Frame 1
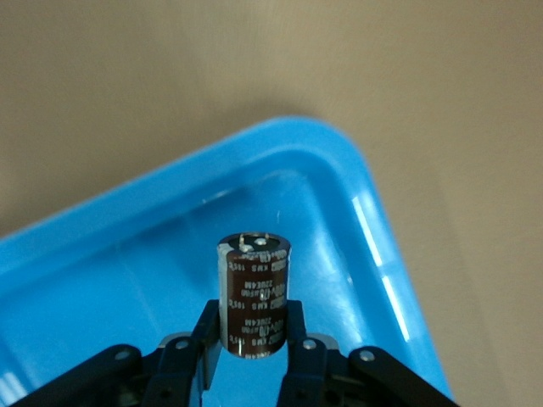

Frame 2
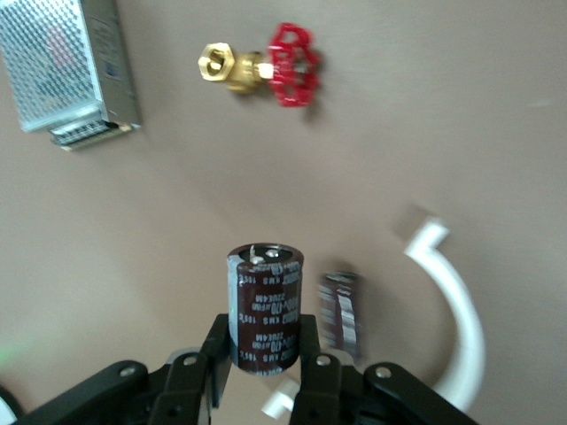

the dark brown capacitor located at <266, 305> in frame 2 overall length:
53 mm
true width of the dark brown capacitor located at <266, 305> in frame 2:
29 mm
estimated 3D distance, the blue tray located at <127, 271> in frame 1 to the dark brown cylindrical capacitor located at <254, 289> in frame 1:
86 mm
